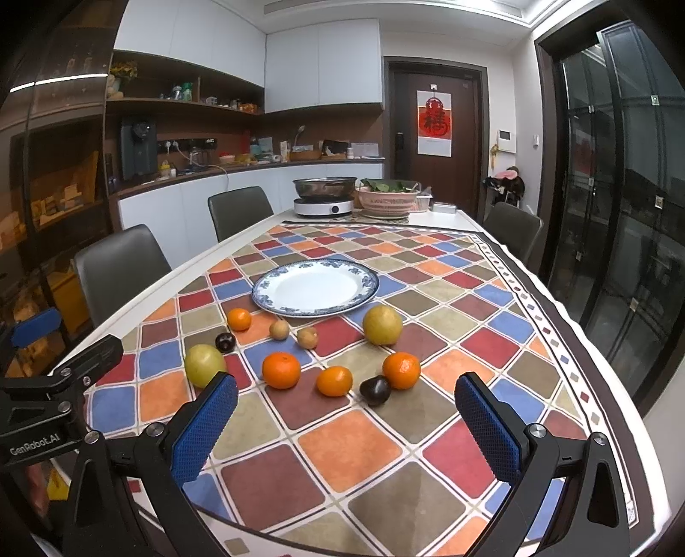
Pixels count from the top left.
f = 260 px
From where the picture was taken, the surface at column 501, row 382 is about 254 mm away.
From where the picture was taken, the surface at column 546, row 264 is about 1639 mm away.
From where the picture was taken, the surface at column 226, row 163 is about 1667 mm away.
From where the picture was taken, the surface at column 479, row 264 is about 569 mm away.
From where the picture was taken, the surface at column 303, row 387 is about 264 mm away.
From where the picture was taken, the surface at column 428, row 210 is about 1165 mm away.
